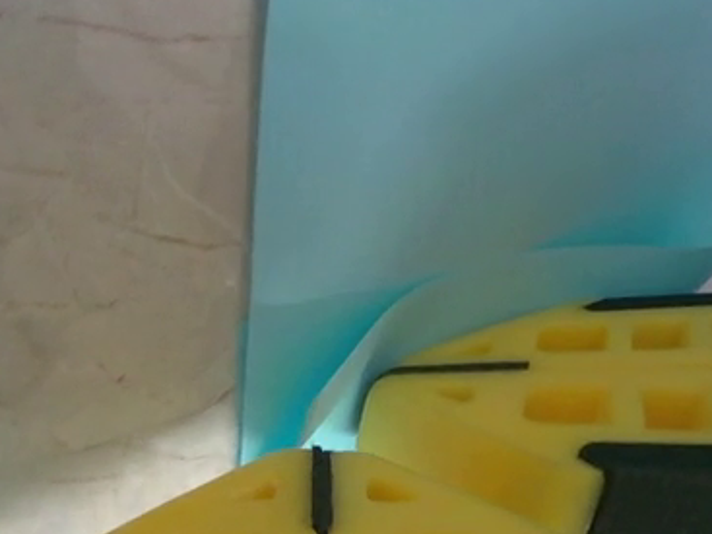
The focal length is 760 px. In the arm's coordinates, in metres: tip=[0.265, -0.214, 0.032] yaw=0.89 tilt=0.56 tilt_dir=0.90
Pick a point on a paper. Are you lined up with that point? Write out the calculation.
Paper: at (542, 30)
Spot straight below the gripper: (262, 421)
Error right in the picture: about 0.044 m
Error up in the picture: about 0.049 m
Picture right, in the arm's axes = (cos(yaw), sin(yaw)) = (cos(0.89), sin(0.89)) = (0.629, 0.777)
Picture up, in the arm's axes = (-sin(yaw), cos(yaw)) = (-0.777, 0.629)
Move = error right * picture right + error up * picture up = 0.044 * (0.629, 0.777) + 0.049 * (-0.777, 0.629) = (-0.010, 0.065) m
Goal = tip + move = (0.265, -0.214) + (-0.010, 0.065) = (0.255, -0.149) m
Length of the move = sqrt((-0.010)^2 + 0.065^2) = 0.066 m
Lined up (within 0.02 m)? 0.066 >= 0.02, so no
